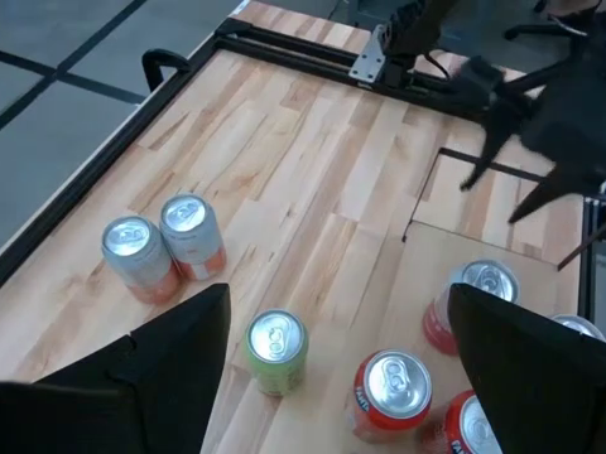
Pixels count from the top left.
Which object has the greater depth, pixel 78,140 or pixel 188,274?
Pixel 78,140.
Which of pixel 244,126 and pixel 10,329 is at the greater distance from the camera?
Pixel 244,126.
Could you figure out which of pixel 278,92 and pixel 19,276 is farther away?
Pixel 278,92.
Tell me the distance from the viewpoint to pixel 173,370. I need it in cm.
7.0 cm.
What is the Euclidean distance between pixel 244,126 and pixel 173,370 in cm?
69.7 cm.
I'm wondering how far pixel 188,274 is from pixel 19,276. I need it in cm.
22.8 cm.
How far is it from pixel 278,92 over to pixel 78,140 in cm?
138.2 cm.
